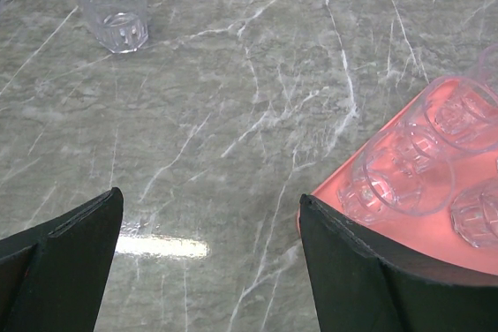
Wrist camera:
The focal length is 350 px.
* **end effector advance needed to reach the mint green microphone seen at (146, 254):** Not in the image.
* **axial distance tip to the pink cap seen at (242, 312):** Pink cap not visible.
